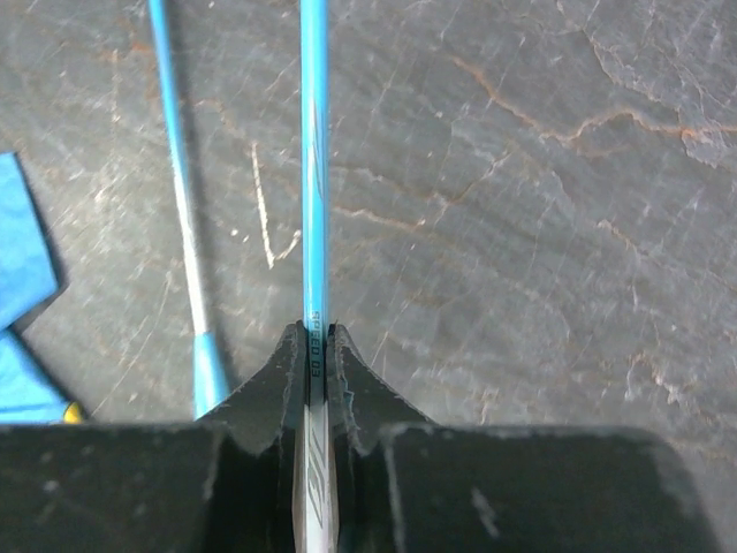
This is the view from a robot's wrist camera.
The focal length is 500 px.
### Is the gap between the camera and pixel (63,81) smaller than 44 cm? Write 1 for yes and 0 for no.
1

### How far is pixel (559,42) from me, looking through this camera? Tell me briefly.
27.8 cm, roughly.

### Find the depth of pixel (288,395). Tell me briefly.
Approximately 9.0 cm.

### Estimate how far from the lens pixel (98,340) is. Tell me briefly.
Around 26.8 cm.

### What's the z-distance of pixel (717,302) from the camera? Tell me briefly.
Close to 30.1 cm.

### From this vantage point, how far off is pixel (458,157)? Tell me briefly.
Somewhere near 27.9 cm.

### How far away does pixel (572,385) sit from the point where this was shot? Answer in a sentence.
I'd estimate 29.7 cm.

